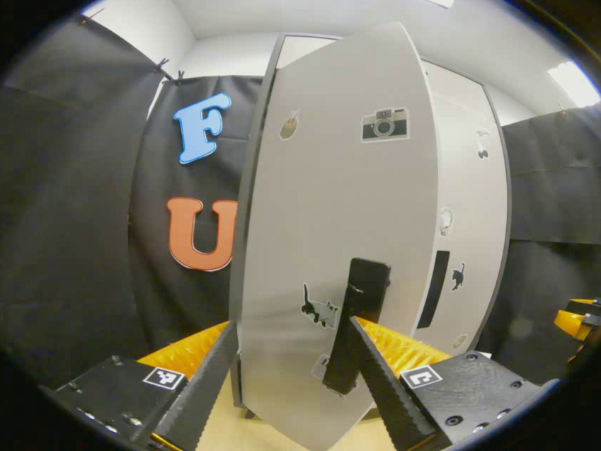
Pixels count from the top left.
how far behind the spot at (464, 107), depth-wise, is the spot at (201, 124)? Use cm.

44.0 cm.

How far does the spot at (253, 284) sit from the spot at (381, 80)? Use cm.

31.1 cm.

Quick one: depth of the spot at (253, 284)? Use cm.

28.6 cm.

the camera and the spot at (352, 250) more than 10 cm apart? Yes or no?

Yes.

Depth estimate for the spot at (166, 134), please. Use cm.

73.4 cm.

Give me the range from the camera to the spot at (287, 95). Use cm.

27.5 cm.

